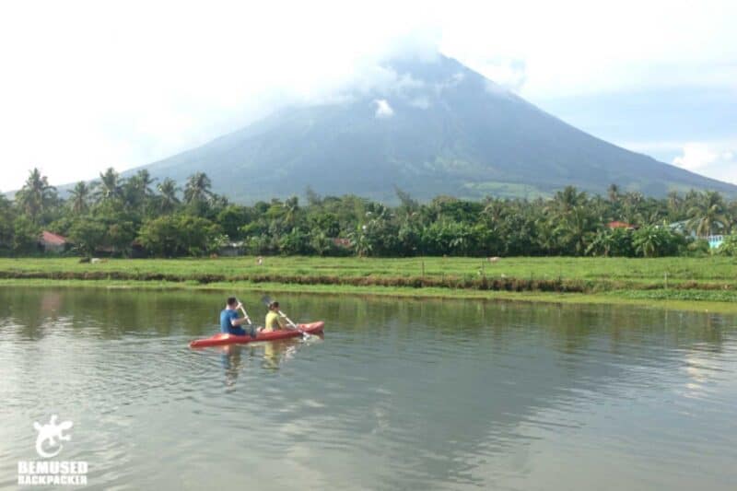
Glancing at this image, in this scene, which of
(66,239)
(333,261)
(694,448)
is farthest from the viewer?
(66,239)

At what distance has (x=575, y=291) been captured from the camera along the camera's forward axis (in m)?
30.9

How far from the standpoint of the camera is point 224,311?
53.9 ft

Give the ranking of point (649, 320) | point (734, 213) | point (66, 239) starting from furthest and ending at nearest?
point (734, 213)
point (66, 239)
point (649, 320)

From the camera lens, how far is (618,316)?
23.3m

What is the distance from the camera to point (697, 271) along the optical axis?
3478 centimetres

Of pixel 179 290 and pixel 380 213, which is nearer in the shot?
pixel 179 290

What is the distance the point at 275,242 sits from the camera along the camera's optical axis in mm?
61594

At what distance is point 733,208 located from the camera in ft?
261

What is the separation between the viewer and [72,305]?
2638 cm

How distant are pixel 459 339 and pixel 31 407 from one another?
34.2ft

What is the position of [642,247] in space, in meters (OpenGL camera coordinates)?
(20.92, -0.14, -51.84)

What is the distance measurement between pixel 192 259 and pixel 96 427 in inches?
1894

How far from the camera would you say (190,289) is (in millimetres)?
35094

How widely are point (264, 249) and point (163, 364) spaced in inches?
1949

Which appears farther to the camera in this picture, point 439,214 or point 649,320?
point 439,214

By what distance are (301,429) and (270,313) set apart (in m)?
8.65

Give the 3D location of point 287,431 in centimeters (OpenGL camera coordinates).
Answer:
(-107, -247, -903)

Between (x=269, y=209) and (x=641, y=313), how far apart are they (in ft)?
197

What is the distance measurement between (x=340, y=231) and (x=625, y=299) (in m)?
39.7

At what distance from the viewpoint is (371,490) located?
7176mm

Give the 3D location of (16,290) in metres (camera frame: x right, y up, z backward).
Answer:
(-17.98, -2.30, -34.66)

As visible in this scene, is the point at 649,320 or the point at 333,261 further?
the point at 333,261
